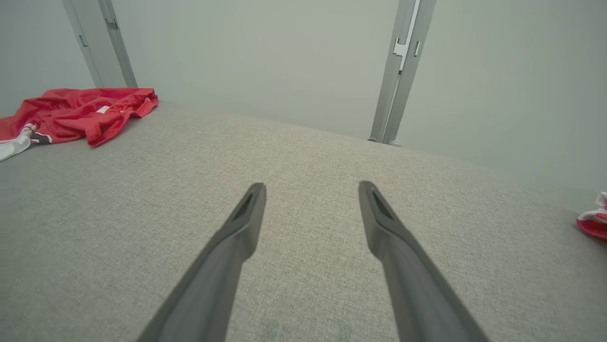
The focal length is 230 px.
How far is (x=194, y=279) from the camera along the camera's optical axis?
2.44 inches

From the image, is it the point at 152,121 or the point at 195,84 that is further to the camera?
the point at 195,84

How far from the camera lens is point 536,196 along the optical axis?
0.300 meters

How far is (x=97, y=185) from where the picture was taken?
10.56 inches

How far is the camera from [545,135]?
538mm

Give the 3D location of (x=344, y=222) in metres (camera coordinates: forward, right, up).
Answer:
(0.235, 0.042, -0.053)

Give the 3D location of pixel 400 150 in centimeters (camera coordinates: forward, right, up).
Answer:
(39.5, 16.7, 3.2)

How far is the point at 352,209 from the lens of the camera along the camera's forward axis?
24.9 centimetres

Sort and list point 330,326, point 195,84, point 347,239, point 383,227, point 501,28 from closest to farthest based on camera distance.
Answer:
1. point 383,227
2. point 330,326
3. point 347,239
4. point 501,28
5. point 195,84

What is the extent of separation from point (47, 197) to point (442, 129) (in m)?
0.779

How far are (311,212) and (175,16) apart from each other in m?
0.836

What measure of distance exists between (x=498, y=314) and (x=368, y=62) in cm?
58.2

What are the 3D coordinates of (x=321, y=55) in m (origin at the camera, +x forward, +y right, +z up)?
(0.636, 0.051, 0.314)

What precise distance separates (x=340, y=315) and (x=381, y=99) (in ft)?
1.946

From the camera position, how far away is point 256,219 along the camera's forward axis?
0.091 meters

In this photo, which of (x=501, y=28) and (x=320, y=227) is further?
(x=501, y=28)

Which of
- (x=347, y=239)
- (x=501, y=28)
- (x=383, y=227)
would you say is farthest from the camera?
(x=501, y=28)

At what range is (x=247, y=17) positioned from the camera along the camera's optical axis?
0.653 meters

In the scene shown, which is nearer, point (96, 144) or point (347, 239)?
point (347, 239)

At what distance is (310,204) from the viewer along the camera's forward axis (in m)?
0.251

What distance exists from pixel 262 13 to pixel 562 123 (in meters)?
0.796

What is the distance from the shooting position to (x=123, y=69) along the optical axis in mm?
916

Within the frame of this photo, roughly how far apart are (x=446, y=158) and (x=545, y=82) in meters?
0.368
